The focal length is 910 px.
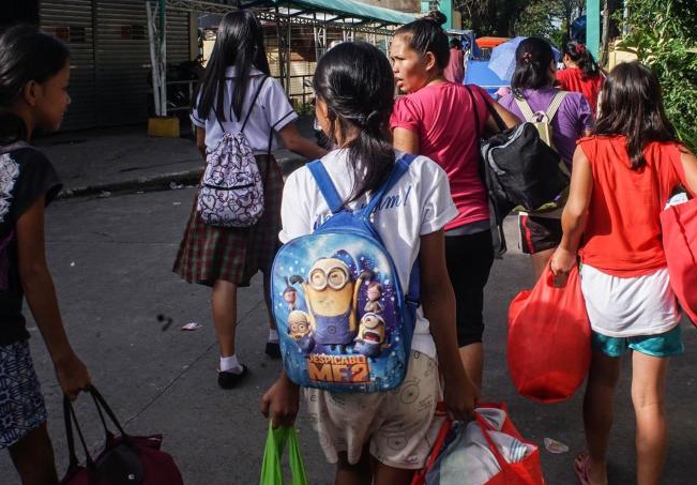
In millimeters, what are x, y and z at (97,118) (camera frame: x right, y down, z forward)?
(-4391, -2177, 15959)

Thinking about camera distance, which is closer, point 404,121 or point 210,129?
point 404,121

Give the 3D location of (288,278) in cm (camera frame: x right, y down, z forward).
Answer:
(-14, 9, 219)

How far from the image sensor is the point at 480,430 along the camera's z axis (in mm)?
2416

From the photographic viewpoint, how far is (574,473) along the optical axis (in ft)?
12.0

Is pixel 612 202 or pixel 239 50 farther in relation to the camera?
pixel 239 50

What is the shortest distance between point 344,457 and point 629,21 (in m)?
7.84

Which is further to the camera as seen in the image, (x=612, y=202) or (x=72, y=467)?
(x=612, y=202)

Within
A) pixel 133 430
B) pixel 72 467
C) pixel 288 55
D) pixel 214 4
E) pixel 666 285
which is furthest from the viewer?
pixel 288 55

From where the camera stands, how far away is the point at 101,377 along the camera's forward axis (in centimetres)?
477

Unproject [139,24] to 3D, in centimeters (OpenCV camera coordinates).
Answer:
(-395, -413, 1719)

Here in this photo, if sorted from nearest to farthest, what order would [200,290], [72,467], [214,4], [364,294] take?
[364,294] → [72,467] → [200,290] → [214,4]

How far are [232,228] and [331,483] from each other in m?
1.41

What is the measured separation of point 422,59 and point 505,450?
183 centimetres

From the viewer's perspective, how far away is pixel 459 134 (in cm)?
370

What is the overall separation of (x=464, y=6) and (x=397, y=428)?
3001 cm

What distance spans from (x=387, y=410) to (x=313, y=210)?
554 mm

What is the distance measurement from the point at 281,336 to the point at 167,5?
13638 millimetres

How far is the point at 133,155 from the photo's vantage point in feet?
41.7

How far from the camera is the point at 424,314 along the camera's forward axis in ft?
7.98

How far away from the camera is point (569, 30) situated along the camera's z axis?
88.8 ft

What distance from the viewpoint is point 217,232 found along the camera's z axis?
446 centimetres

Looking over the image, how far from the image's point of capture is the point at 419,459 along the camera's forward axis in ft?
7.96
